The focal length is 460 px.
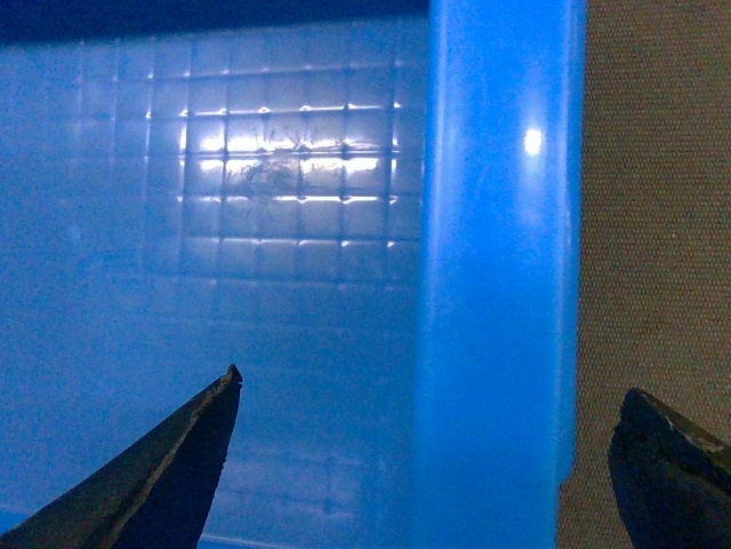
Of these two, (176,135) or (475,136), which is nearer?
(475,136)

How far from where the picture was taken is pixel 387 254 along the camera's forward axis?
206 millimetres

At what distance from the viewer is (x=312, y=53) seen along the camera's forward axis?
218 millimetres

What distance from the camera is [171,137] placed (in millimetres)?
231

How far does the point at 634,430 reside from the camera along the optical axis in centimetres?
8.8

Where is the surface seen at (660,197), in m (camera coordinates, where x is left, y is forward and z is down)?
(-0.122, 0.193, -0.037)

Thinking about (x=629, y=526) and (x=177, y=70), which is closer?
(x=629, y=526)

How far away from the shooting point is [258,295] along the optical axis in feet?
0.722

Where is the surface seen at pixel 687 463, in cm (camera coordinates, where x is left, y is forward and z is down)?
(-5.4, 7.8, 3.1)

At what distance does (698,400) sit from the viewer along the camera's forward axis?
197 mm

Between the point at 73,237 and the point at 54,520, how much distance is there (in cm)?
22.0

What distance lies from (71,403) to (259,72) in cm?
19.7

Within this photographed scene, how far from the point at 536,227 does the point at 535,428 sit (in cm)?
3.3

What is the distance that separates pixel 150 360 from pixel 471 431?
20.9 cm

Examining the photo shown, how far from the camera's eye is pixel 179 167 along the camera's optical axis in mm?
230

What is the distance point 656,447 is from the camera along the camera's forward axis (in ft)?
0.275

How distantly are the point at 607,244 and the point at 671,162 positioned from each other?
4.1 cm

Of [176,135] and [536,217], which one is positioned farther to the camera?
[176,135]

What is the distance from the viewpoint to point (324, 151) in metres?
0.215

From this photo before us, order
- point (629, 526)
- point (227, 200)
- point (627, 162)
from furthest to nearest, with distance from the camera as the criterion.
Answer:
point (227, 200), point (627, 162), point (629, 526)

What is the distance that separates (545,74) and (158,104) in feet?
0.742

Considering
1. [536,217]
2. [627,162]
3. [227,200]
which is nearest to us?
[536,217]

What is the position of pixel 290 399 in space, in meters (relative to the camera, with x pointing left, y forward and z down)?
(0.039, 0.216, 0.054)
